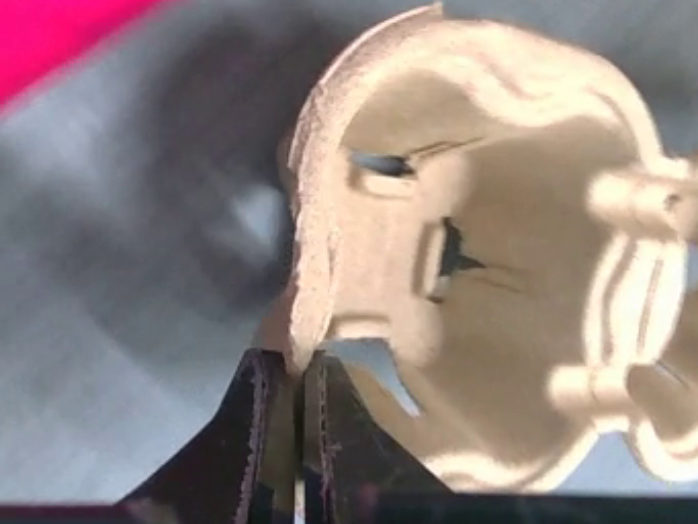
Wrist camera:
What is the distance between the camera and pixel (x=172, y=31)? 163 millimeters.
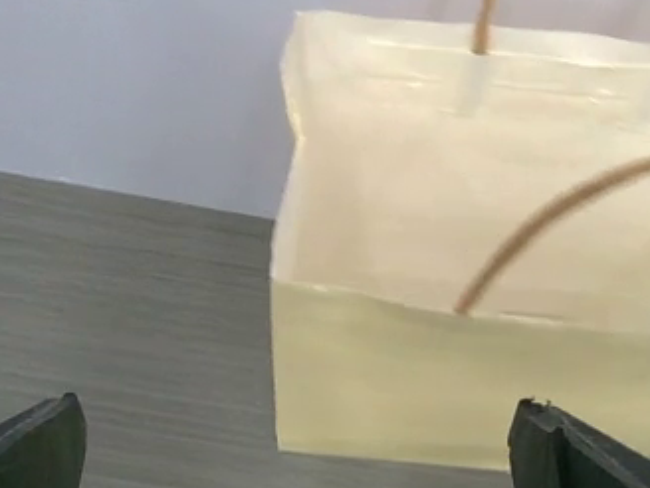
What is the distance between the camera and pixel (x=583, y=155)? 371 millimeters.
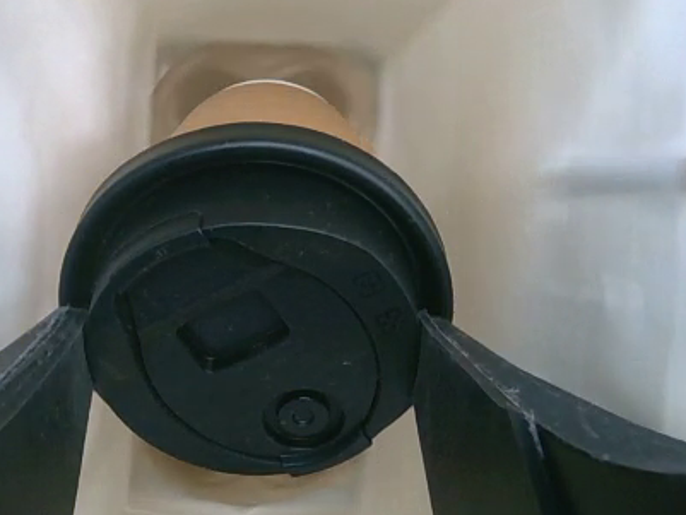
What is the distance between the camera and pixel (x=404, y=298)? 135 millimeters.
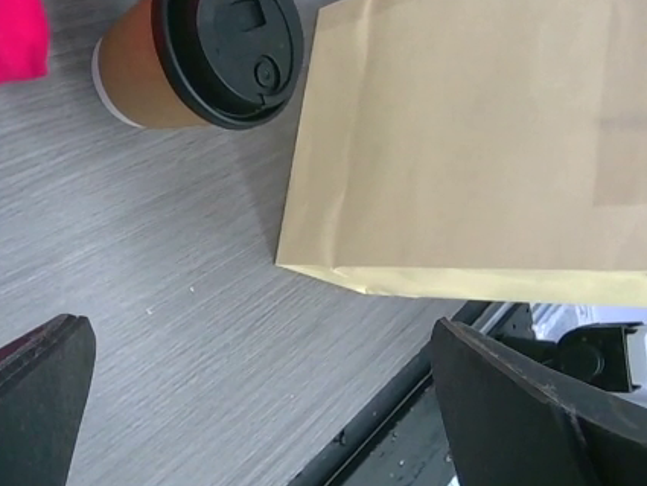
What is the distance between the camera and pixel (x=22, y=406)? 101 millimeters.
